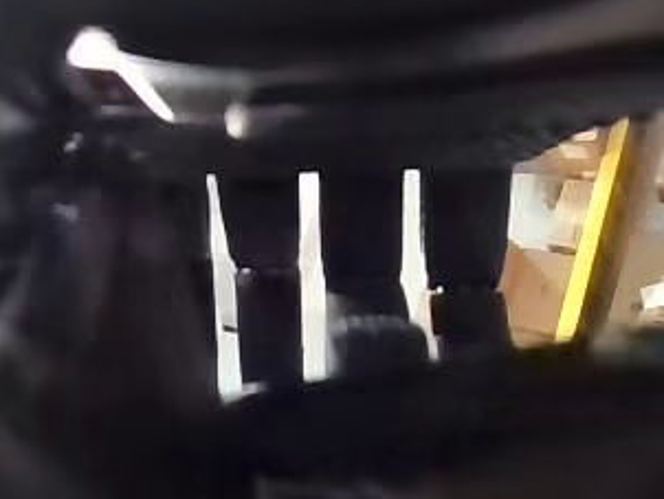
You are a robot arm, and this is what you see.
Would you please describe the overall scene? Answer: Most of the view is filled by dark, blurry shapes, with three bright, narrow vertical strips showing near the middle. On the right, a brighter area shows tan and white surfaces and a slanted bar. A bright, pale streak is also visible at the upper left.
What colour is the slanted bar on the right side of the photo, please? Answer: The slanted bar on the right is yellow.
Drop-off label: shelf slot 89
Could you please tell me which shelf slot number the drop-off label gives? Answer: The drop-off label gives shelf slot 89.
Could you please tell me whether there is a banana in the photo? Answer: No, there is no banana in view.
Is the separation between the spot near (594, 469) and the camera under 10 cm? Answer: Yep
